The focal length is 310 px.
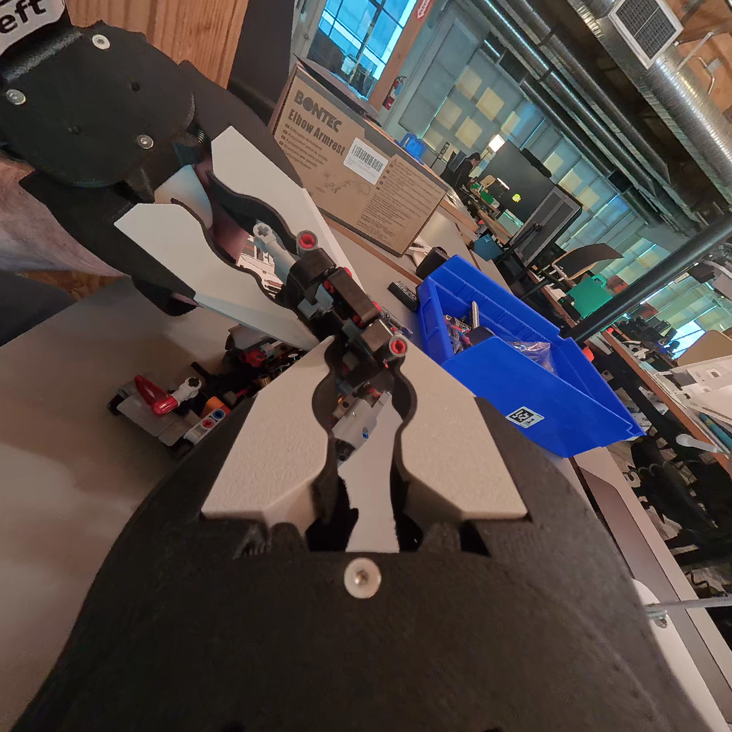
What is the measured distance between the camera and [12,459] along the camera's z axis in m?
0.138

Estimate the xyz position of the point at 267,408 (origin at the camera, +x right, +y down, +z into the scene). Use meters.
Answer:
(-0.028, 0.012, 0.089)

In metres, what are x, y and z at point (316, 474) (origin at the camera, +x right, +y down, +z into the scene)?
(-0.011, 0.025, 0.070)

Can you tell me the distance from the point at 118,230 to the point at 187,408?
8.8 cm

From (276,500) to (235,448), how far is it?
19 mm

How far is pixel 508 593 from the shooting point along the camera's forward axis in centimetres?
4.8

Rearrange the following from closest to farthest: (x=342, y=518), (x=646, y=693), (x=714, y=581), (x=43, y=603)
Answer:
1. (x=646, y=693)
2. (x=43, y=603)
3. (x=342, y=518)
4. (x=714, y=581)

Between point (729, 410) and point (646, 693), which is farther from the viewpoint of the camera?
point (729, 410)

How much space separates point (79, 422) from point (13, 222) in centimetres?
11.8

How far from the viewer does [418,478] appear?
7.0 cm

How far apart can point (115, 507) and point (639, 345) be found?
2.493 m

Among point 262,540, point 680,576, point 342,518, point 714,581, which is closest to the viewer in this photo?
point 262,540

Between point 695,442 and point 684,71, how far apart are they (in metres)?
5.272

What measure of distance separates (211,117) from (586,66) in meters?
6.841

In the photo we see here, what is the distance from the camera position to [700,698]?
27.9 cm

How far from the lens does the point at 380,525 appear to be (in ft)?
0.715

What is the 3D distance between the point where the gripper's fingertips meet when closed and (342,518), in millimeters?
129

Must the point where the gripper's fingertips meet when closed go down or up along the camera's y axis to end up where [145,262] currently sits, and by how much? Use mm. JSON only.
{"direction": "up", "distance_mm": 28}

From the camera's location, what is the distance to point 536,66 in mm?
4882

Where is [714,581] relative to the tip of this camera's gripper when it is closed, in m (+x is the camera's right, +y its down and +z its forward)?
(2.166, 1.358, 1.758)

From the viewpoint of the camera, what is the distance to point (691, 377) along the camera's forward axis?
0.263 meters

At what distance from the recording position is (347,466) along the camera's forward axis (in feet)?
0.770

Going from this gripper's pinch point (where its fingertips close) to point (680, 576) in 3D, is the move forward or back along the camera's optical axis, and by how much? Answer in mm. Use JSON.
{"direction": "forward", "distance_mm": 271}

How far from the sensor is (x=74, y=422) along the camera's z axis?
15.9 centimetres

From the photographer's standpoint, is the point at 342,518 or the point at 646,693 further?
the point at 342,518

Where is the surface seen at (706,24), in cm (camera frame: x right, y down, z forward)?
(338.2, -339.4, 304.9)
